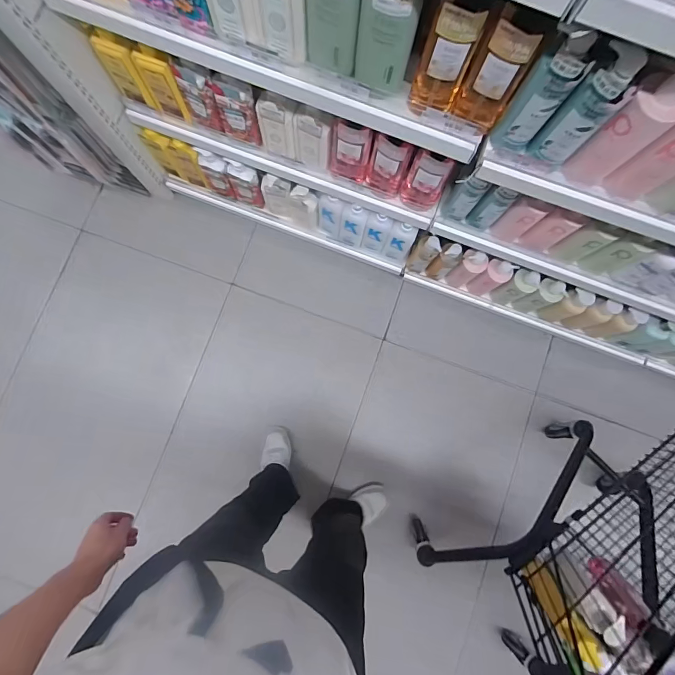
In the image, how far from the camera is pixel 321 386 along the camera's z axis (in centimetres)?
139.5

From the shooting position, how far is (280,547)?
1274 mm

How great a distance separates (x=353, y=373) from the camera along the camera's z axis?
1.405m

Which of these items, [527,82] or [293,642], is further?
[527,82]

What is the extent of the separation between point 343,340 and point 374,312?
18.2cm

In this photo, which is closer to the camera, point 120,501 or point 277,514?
point 277,514

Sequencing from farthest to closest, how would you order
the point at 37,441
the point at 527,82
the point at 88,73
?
the point at 37,441 → the point at 88,73 → the point at 527,82

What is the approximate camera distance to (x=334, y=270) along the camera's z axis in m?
1.475

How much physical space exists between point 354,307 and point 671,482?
3.455 ft

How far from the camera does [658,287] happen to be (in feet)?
3.318

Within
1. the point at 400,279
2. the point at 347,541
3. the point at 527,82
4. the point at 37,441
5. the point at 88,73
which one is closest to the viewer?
the point at 527,82

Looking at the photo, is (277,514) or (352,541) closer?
(352,541)

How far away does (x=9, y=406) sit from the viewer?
4.803 ft

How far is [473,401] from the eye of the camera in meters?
1.574

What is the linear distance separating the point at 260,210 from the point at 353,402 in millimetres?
770

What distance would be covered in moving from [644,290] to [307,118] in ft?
3.285

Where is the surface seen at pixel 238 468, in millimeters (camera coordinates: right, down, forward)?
(-358, 473, 1379)

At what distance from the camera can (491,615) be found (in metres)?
1.326

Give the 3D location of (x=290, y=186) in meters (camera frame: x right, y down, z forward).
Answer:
(-0.146, -0.467, 1.179)

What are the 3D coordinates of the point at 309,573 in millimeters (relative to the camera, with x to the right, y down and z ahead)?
(-49, 415, 669)

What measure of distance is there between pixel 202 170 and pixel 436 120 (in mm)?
794

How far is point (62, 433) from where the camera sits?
1.613 meters

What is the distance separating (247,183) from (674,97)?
0.997m
